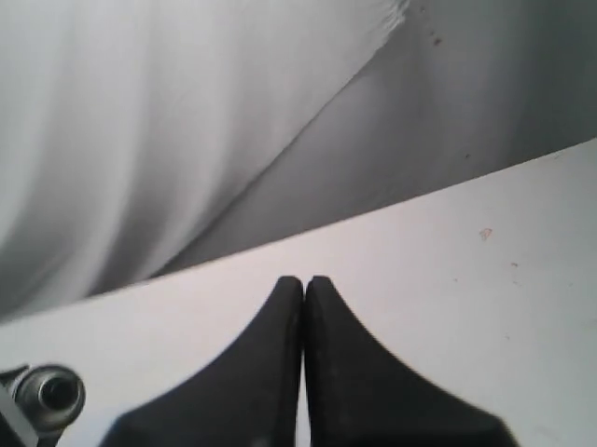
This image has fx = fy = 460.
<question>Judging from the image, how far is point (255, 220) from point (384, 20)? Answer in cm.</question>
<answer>51.0 centimeters</answer>
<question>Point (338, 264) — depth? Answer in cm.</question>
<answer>64.7 centimeters</answer>
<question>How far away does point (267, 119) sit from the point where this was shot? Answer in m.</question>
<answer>0.919 meters</answer>
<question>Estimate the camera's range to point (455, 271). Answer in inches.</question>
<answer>21.2 inches</answer>
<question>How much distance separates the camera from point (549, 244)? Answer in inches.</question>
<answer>20.2 inches</answer>
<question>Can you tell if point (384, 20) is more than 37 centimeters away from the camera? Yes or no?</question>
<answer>yes</answer>
